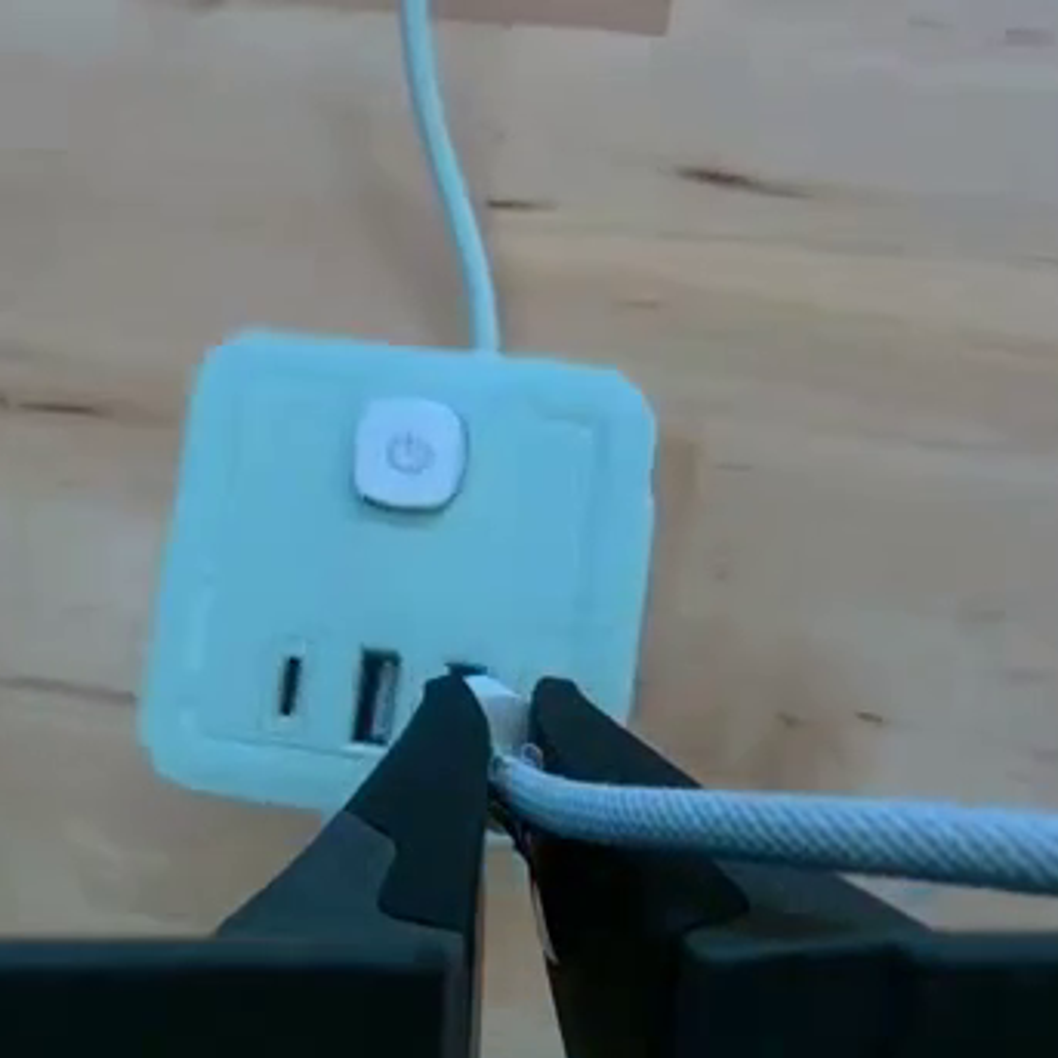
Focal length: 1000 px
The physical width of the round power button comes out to 0.015 m.
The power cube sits 0.137 m from the camera.
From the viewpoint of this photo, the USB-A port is 0.136 m away.
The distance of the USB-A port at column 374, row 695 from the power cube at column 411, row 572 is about 0.018 m.
